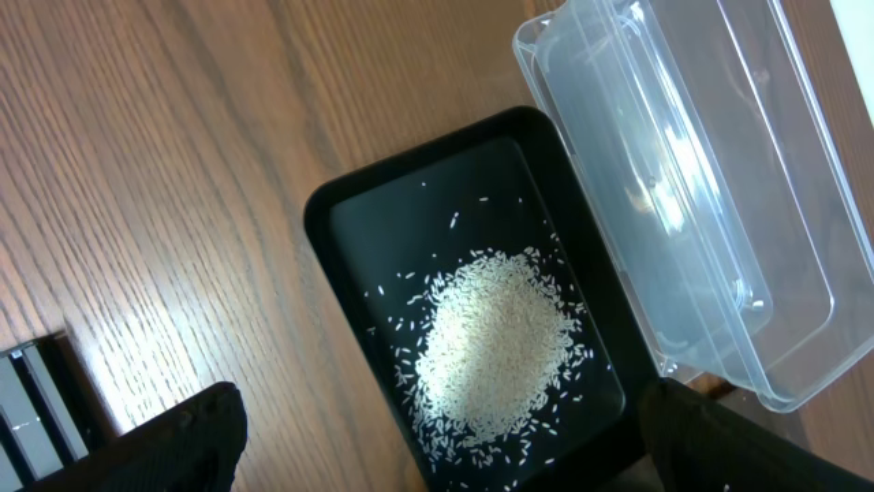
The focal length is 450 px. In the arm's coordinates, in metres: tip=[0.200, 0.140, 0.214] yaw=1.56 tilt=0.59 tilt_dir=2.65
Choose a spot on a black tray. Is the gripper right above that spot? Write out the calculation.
Black tray: at (380, 212)
Spot straight below the gripper: (346, 314)
Error right in the picture: about 0.023 m
Error up in the picture: about 0.070 m
Picture right, in the arm's axes = (cos(yaw), sin(yaw)) = (cos(1.56), sin(1.56)) = (0.011, 1.000)
Picture up, in the arm's axes = (-sin(yaw), cos(yaw)) = (-1.000, 0.011)
Move = error right * picture right + error up * picture up = 0.023 * (0.011, 1.000) + 0.070 * (-1.000, 0.011) = (-0.070, 0.024) m
Goal = tip + move = (0.200, 0.140) + (-0.070, 0.024) = (0.130, 0.164) m
Length of the move = sqrt((-0.070)^2 + 0.024^2) = 0.074 m
Lined up (within 0.02 m)? 0.074 >= 0.02, so no
